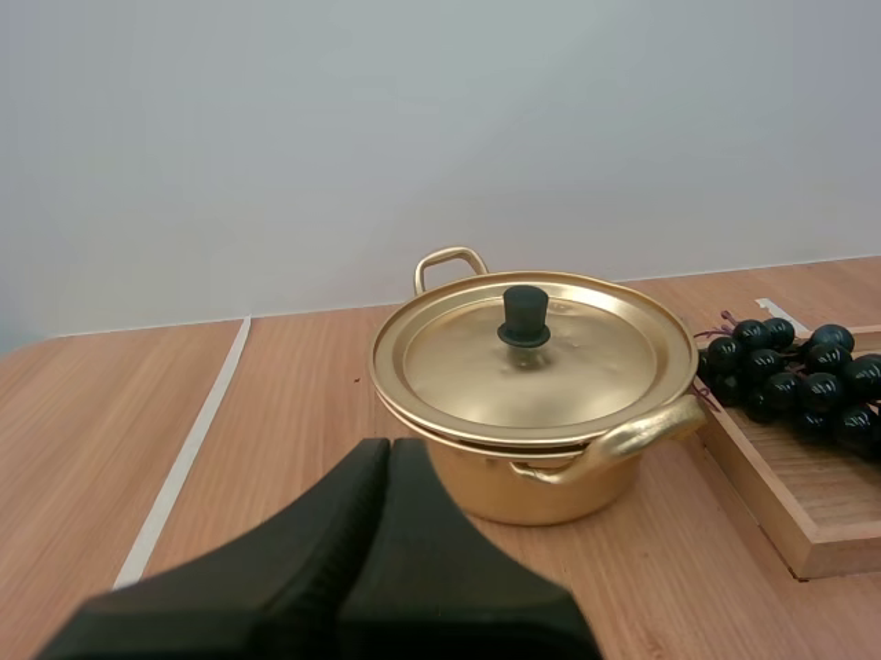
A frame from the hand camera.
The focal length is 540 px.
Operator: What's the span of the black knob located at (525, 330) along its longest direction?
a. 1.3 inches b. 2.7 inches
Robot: a
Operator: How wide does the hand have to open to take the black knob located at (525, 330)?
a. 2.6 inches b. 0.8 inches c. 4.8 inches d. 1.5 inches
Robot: b
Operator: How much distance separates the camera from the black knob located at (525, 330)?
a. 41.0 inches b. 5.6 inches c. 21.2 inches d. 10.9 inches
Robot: d
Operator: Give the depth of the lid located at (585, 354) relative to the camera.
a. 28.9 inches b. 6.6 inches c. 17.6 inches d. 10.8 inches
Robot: d
